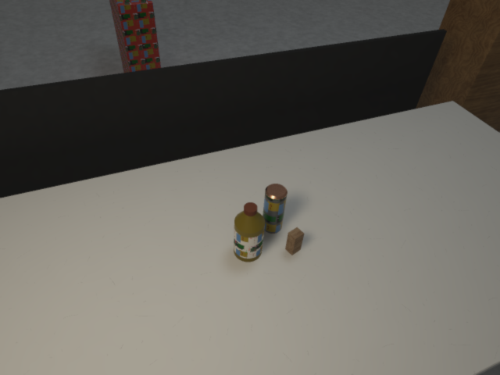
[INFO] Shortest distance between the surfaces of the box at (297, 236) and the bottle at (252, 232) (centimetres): 5.8
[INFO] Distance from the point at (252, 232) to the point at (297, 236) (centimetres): 11.9
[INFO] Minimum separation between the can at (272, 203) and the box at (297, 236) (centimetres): 4.8
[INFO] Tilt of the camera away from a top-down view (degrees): 46
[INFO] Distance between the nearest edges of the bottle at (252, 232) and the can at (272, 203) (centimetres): 3.9
